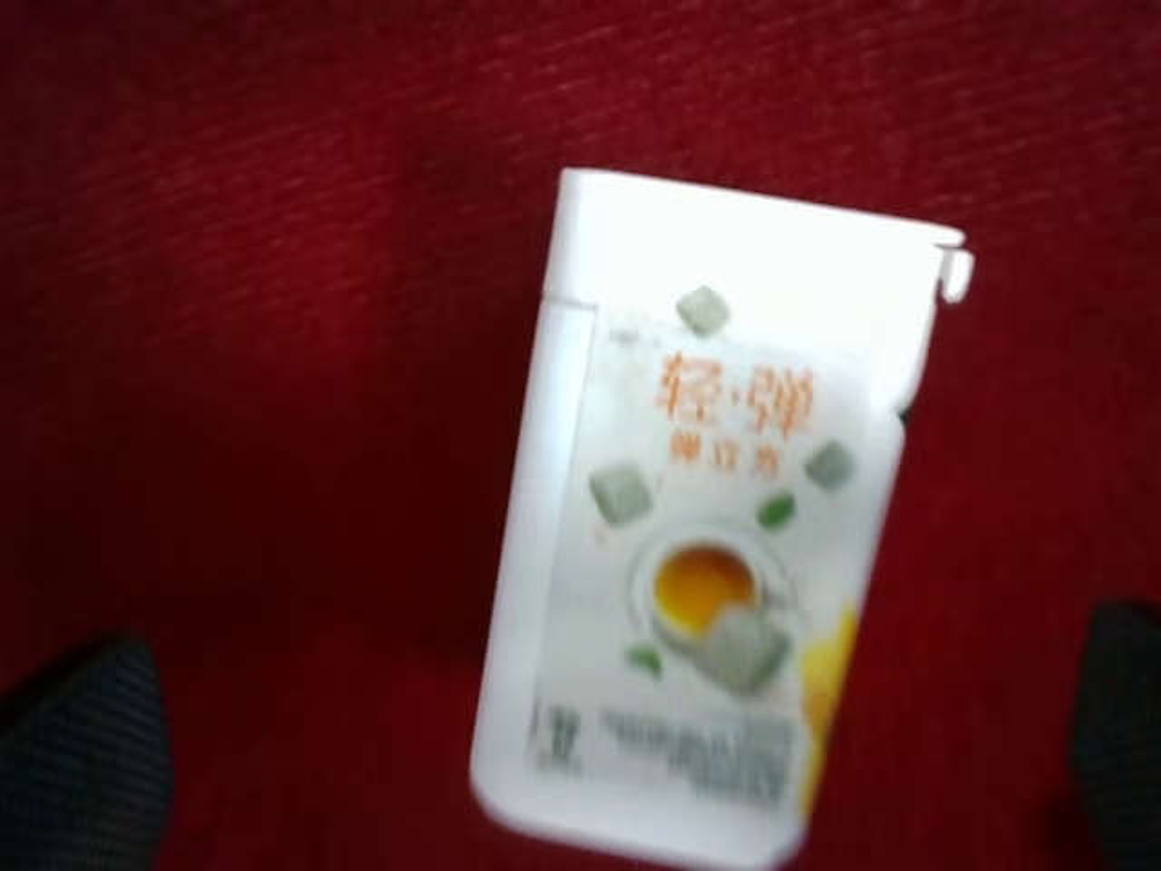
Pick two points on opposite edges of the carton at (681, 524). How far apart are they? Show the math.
Actual size ~ 4.1 cm
Edges: (510, 497), (876, 555)
Apparent size = sqrt((876 - 510)**2 + (555 - 497)**2) = 371 px
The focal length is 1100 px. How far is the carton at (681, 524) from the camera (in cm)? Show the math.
Depth = focal length * actual size / apparent size = 1100 * 4.1 / 371 = 12.2 cm
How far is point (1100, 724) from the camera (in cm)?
11.4
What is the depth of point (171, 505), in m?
0.168
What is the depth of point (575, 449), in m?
0.121
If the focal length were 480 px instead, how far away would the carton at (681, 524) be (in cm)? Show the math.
Depth = focal length * actual size / apparent size = 480 * 4.1 / 371 = 5.3 cm
